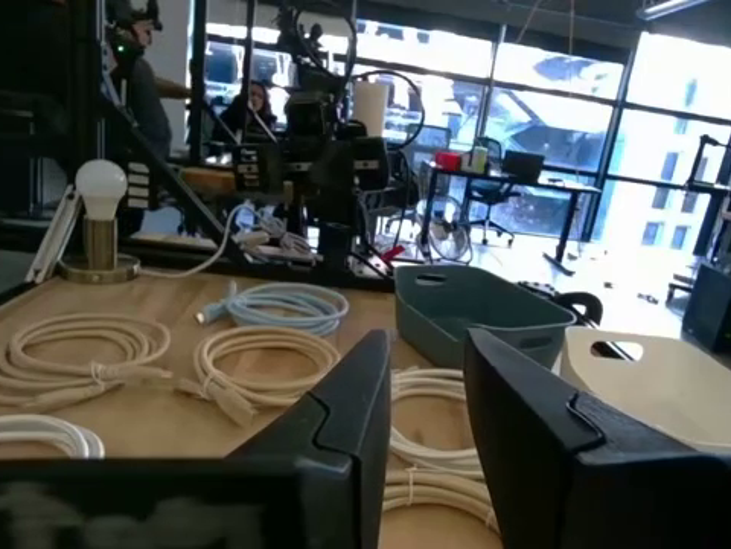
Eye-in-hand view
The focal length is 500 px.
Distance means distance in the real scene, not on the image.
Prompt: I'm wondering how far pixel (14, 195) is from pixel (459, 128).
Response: 400.6 centimeters

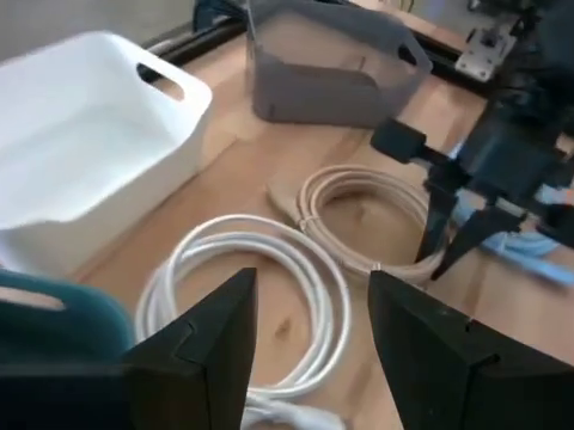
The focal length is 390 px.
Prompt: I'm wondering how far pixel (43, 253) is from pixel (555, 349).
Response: 39.9 centimeters

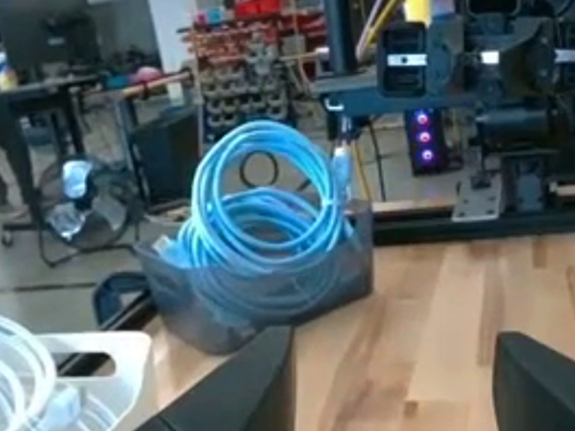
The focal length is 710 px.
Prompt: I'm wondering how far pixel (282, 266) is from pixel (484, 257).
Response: 17.0 centimeters

